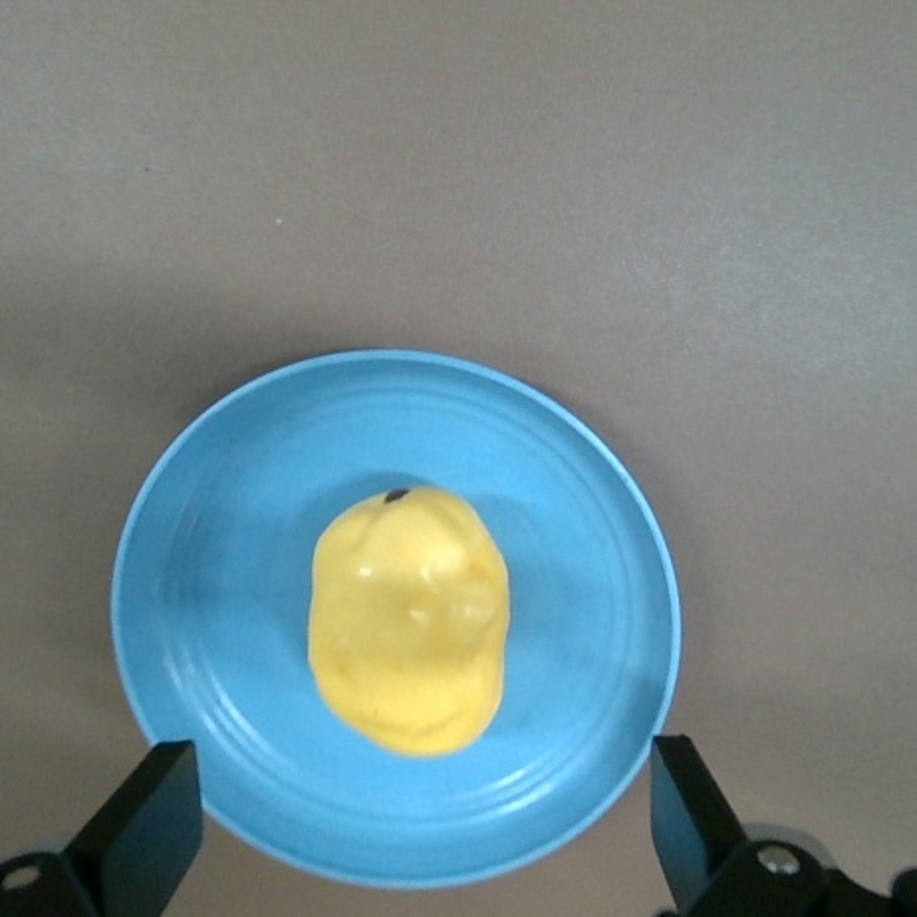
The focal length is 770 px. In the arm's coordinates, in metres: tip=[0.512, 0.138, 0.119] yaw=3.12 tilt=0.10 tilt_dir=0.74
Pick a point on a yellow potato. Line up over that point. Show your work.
Yellow potato: pixel (405, 618)
Going straight down, the gripper lands at: (455, 636)
Gap right in the picture ≈ -0.015 m
Gap up in the picture ≈ 0.007 m
Picture right, in the arm's axes = (cos(yaw), sin(yaw)) = (cos(3.12), sin(3.12)) = (-1.000, 0.022)
Picture up, in the arm's axes = (-sin(yaw), cos(yaw)) = (-0.022, -1.000)
Move = gap right × picture right + gap up × picture up = -0.015 × (-1.000, 0.022) + 0.007 × (-0.022, -1.000) = (0.015, -0.007) m
Goal = tip + move = (0.512, 0.138) + (0.015, -0.007) = (0.527, 0.131) m
Distance to move = √(0.015² + (-0.007)²) = 0.017 m
Lined up before the move (within 0.02 m)? 0.017 < 0.02, so yes
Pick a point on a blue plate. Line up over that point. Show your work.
Blue plate: pixel (195, 594)
Going straight down, the gripper lands at: (455, 636)
Gap right in the picture ≈ -0.099 m
Gap up in the picture ≈ -0.002 m
Picture right, in the arm's axes = (cos(yaw), sin(yaw)) = (cos(3.12), sin(3.12)) = (-1.000, 0.022)
Picture up, in the arm's axes = (-sin(yaw), cos(yaw)) = (-0.022, -1.000)
Move = gap right × picture right + gap up × picture up = -0.099 × (-1.000, 0.022) + (-0.002) × (-0.022, -1.000) = (0.099, 0.000) m
Goal = tip + move = (0.512, 0.138) + (0.099, 0.000) = (0.611, 0.138) m
Distance to move = √(0.099² + 0.000²) = 0.099 m
Lined up before the move (within 0.02 m)? 0.099 ≥ 0.02, so no
